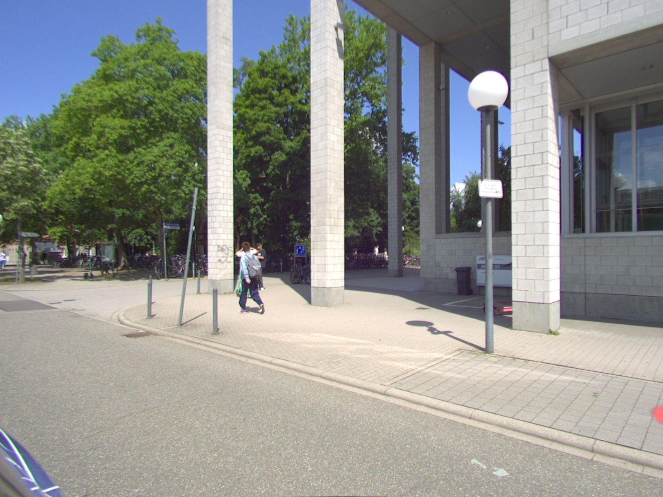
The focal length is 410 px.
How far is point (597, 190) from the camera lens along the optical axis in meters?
9.17

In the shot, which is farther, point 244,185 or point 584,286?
point 244,185

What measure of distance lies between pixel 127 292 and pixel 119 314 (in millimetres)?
6931

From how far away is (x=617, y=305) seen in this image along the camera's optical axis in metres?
8.51

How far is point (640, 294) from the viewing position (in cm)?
824

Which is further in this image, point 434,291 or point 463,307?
point 434,291

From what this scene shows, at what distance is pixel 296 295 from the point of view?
13.2 meters

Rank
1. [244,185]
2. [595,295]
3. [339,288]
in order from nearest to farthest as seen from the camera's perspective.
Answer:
[595,295], [339,288], [244,185]

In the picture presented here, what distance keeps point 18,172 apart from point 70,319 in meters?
15.5

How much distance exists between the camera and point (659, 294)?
8029 mm

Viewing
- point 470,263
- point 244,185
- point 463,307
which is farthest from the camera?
point 244,185

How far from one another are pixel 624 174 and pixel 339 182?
6641 mm

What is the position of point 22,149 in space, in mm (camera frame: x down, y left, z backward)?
(-5042, 16181, -22195)

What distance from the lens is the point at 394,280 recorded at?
20.0 metres

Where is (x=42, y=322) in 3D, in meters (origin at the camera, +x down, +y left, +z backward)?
(1.66, 6.62, -9.69)

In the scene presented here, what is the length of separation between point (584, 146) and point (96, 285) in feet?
68.1

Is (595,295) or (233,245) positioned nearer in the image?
(595,295)

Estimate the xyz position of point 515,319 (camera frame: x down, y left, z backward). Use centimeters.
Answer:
(141, -380, -839)

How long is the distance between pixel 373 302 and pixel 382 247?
44.1 meters

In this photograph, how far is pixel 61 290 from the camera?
18344mm

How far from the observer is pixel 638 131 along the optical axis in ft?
28.5

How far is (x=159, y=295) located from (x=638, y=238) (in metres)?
14.5

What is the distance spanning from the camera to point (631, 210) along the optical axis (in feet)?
28.8
